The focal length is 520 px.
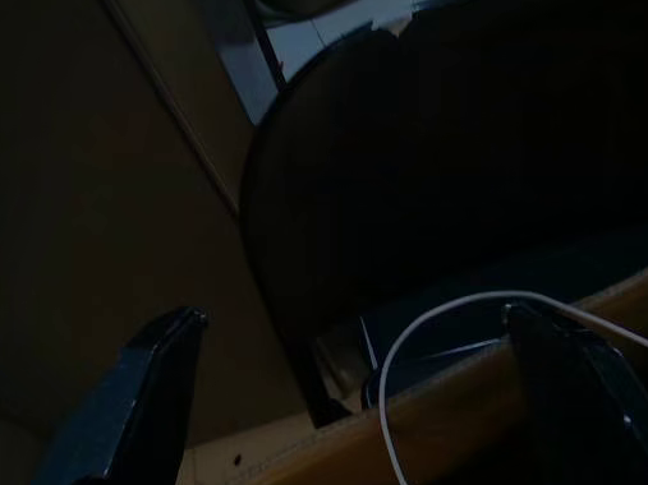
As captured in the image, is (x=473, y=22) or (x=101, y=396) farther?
(x=473, y=22)

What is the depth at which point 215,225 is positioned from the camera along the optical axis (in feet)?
1.817

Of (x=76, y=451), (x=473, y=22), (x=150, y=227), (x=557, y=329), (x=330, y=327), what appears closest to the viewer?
(x=76, y=451)

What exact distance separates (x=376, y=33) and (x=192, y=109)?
210mm

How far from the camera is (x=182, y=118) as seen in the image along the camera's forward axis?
0.457 meters

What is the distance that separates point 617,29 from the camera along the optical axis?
0.298 metres

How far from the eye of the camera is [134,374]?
78 millimetres

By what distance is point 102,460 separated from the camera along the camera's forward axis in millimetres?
65

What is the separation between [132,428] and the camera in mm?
70

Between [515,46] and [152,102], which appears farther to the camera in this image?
[152,102]

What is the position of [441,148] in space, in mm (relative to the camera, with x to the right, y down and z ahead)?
(73, -59, 330)

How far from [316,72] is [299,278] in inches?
5.56

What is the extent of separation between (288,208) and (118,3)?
0.650ft

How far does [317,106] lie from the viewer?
0.322m

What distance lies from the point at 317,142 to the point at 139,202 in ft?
0.842

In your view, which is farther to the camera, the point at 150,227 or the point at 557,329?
the point at 150,227

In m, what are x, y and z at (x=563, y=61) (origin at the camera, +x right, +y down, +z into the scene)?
(0.139, -0.105, 0.306)

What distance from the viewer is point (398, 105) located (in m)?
0.319

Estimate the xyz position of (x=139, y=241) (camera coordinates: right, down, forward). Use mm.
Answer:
(-194, -1, 551)

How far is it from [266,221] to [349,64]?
0.372 feet

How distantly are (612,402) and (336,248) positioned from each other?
0.288 meters

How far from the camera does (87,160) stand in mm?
467

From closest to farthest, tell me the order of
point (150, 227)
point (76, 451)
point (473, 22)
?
point (76, 451), point (473, 22), point (150, 227)
